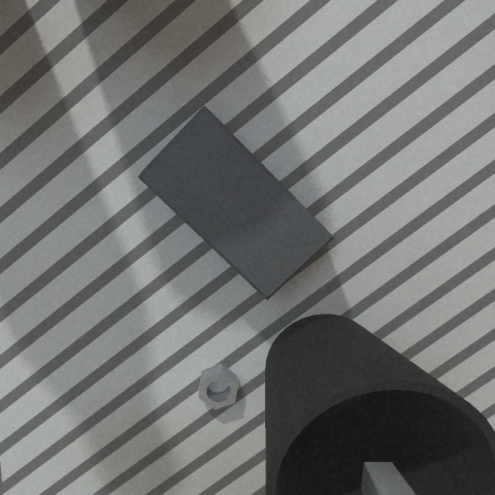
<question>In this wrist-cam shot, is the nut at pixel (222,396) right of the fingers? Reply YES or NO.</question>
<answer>YES</answer>
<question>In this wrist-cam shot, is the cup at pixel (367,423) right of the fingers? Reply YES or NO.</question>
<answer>YES</answer>
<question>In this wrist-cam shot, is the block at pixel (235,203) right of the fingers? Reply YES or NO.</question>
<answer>YES</answer>
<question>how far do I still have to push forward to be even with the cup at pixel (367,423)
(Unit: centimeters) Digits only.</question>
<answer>8</answer>
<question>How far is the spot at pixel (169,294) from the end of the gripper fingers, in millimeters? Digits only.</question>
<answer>99</answer>
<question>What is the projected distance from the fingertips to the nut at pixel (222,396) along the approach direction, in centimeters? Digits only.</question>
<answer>9</answer>
